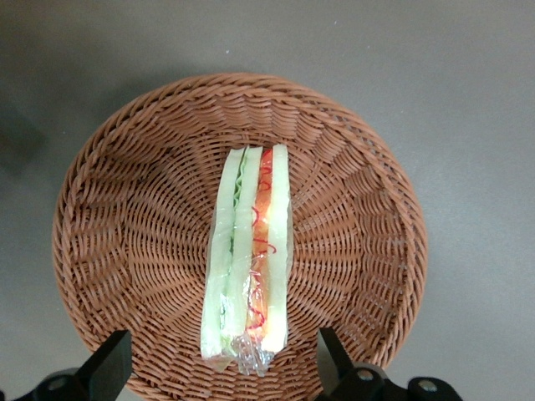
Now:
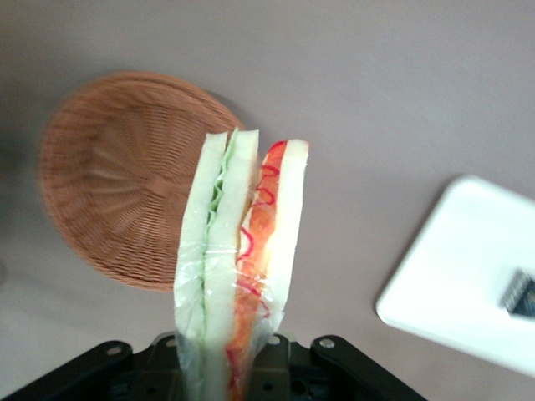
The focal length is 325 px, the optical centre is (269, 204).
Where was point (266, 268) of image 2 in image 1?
moved
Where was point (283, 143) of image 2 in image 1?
moved
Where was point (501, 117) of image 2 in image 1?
out of view
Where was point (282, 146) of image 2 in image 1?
moved
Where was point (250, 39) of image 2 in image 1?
[461, 92]
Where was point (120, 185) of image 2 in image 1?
[180, 231]
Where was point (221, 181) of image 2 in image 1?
moved
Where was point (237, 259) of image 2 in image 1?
moved
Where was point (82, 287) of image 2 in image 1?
[48, 353]
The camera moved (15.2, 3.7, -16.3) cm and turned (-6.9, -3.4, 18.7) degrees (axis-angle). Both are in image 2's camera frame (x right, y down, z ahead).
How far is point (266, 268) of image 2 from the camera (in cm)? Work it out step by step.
Match in image 1: it moved, so can't triangulate
Depth ≈ 12.1 cm
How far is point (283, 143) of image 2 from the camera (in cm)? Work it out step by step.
Match in image 1: it moved, so can't triangulate
Depth ≈ 15.0 cm
